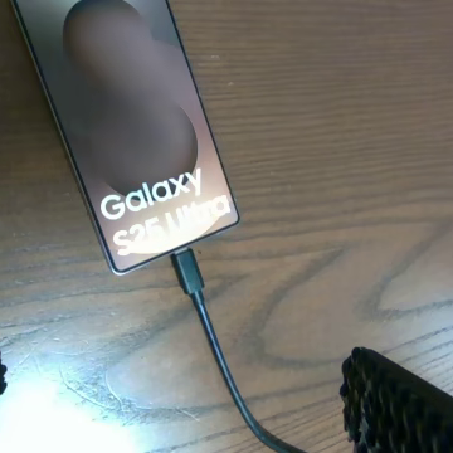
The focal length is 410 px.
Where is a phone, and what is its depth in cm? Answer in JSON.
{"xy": [107, 48], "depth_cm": 20.2}
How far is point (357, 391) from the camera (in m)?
0.092
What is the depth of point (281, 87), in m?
0.254
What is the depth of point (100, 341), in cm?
20.9
